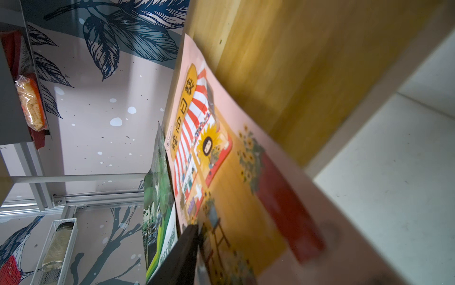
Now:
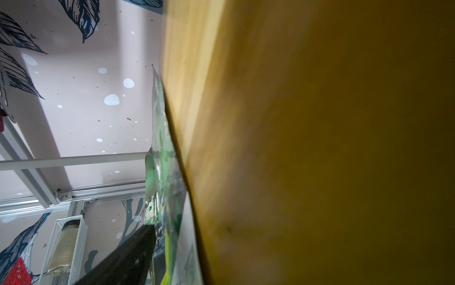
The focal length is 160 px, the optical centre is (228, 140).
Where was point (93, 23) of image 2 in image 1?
[112, 69]
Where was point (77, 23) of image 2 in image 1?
[101, 68]
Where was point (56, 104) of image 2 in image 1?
[71, 123]
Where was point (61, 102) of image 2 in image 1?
[75, 122]
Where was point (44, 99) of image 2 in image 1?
[62, 118]
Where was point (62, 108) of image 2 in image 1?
[75, 126]
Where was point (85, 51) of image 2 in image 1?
[102, 86]
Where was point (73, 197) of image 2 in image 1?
[67, 202]
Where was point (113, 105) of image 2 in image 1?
[116, 126]
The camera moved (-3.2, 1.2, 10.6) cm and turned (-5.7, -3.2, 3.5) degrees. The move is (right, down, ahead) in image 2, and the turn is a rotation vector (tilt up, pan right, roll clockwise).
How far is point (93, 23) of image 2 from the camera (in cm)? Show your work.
In image 1: (112, 69)
Lens distortion: small, but non-square pixels can throw off triangulation
Estimated depth ≈ 29.2 cm
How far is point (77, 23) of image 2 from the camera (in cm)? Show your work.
In image 1: (101, 68)
Lens distortion: small, but non-square pixels can throw off triangulation
Estimated depth ≈ 28.6 cm
